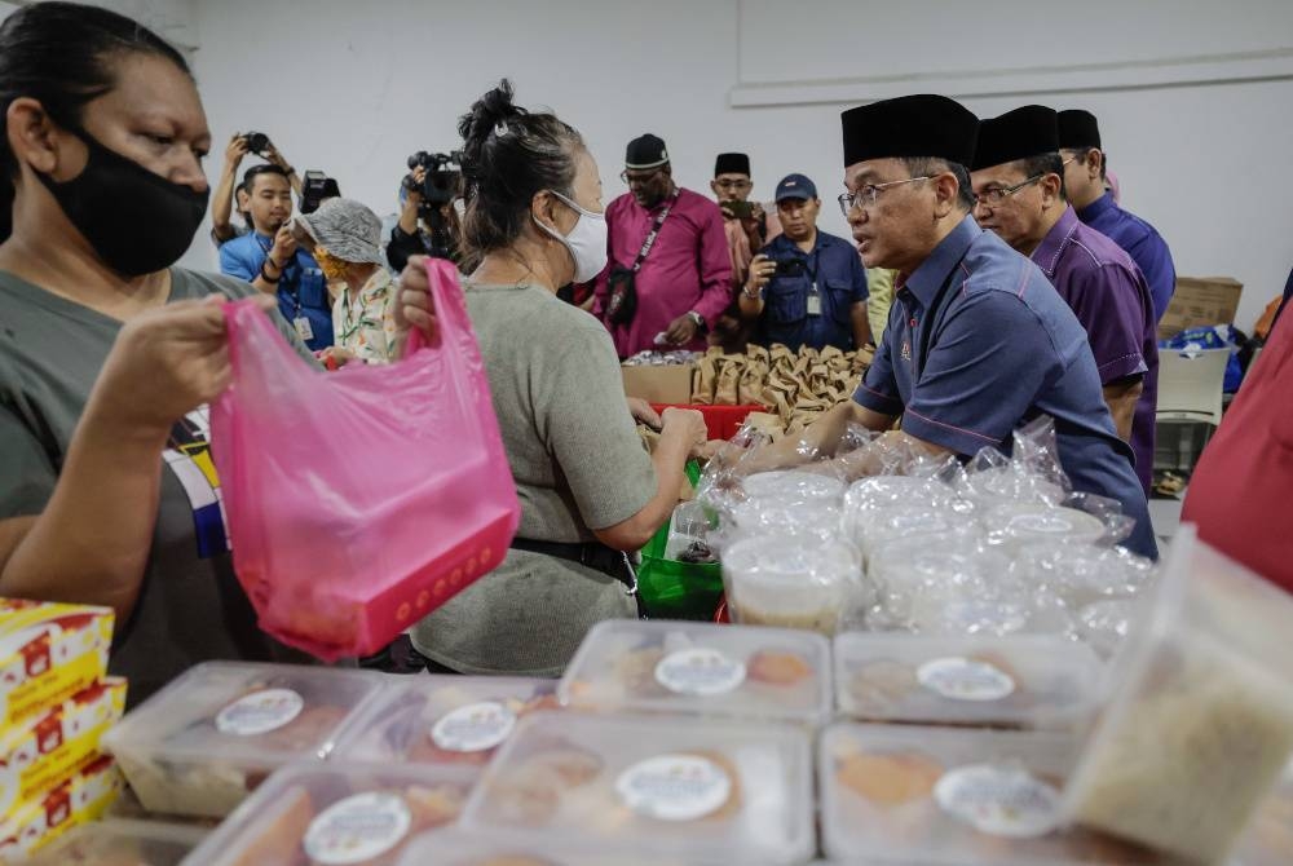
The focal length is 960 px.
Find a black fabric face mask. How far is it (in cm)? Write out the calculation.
Pixel: (128, 211)
Opposite edges: (36, 172), (189, 243)
Size in pixels = sqrt((189 - 36)^2 + (243 - 172)^2) = 169 px
True size ≈ 14.2 cm
Distance from the camera = focal length * true size / size in pixels = 960 * 14.2 / 169 = 80.7 cm
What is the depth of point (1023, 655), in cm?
68.0
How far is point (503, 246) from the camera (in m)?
1.194
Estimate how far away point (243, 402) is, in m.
0.639
